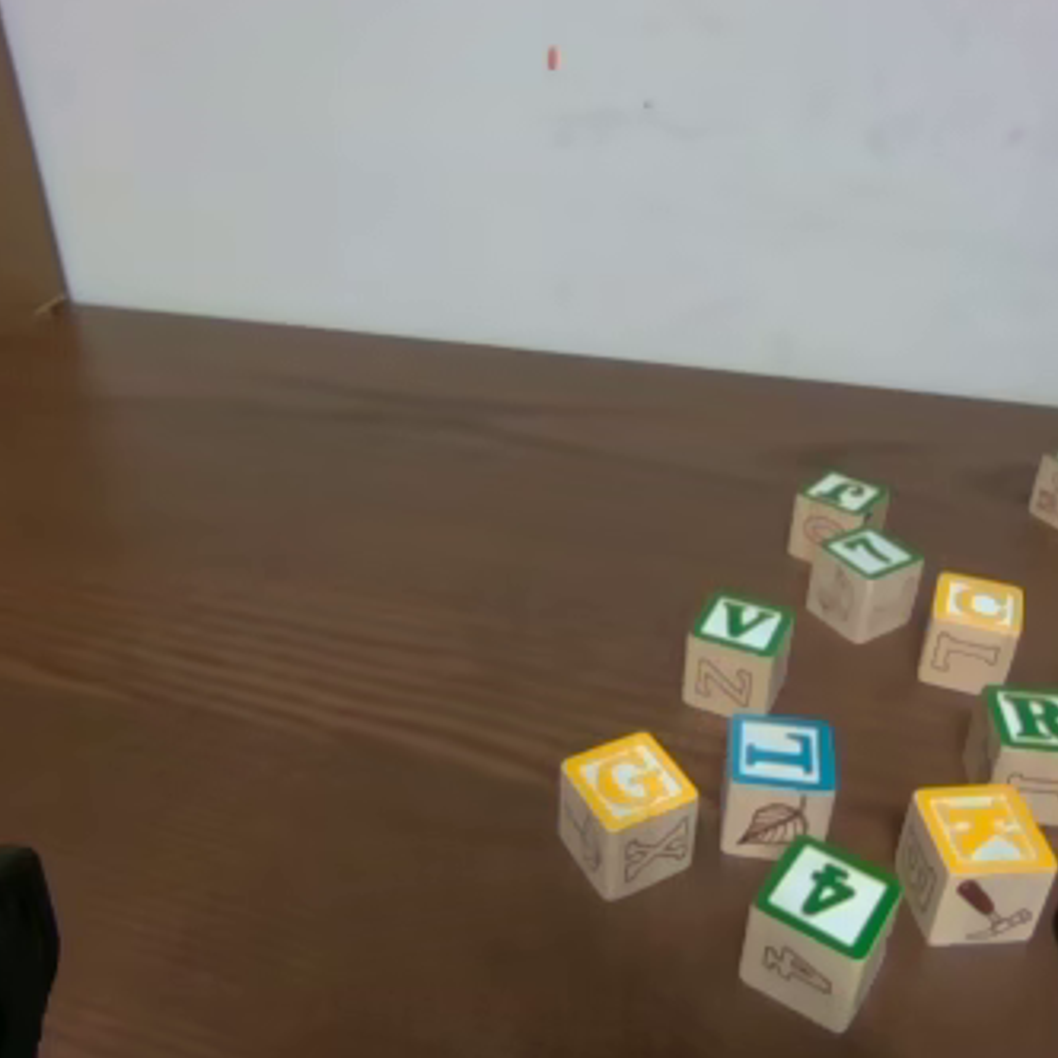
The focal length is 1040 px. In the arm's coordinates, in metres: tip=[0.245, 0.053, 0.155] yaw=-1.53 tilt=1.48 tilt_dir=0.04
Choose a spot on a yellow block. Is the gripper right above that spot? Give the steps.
Yellow block: pixel (979, 610)
Where the gripper would land: below the image
Error right in the image ≈ 0.154 m
Error up in the image ≈ 0.233 m
Image right, in the arm's axes = (cos(yaw), sin(yaw)) = (cos(-1.53), sin(-1.53)) = (0.041, -0.999)
Image up, in the arm's axes = (-sin(yaw), cos(yaw)) = (0.999, 0.041)
Move = error right * image right + error up * image up = 0.154 * (0.041, -0.999) + 0.233 * (0.999, 0.041) = (0.239, -0.144) m
Goal = tip + move = (0.245, 0.053) + (0.239, -0.144) = (0.484, -0.091) m
Length of the move = sqrt(0.239^2 + (-0.144)^2) = 0.279 m
Lined up (within 0.02 m)? 0.279 >= 0.02, so no
